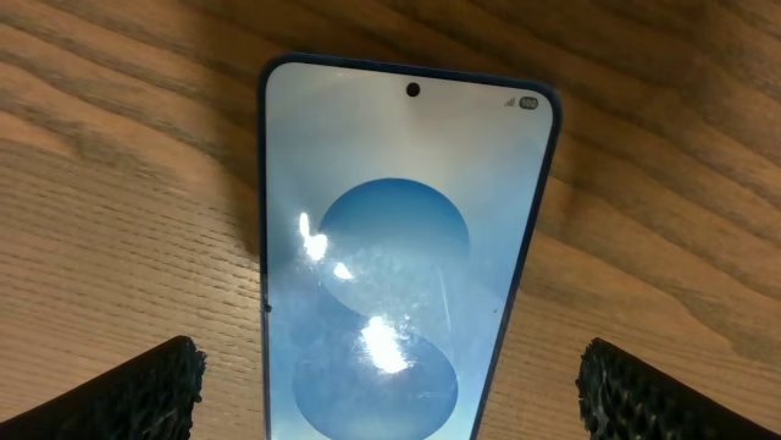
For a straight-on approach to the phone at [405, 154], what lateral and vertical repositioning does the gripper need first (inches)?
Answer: 0.2 in right and 1.7 in up
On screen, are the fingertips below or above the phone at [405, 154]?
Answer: below
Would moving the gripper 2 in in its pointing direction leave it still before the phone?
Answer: no
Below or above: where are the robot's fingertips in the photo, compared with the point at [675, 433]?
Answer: above
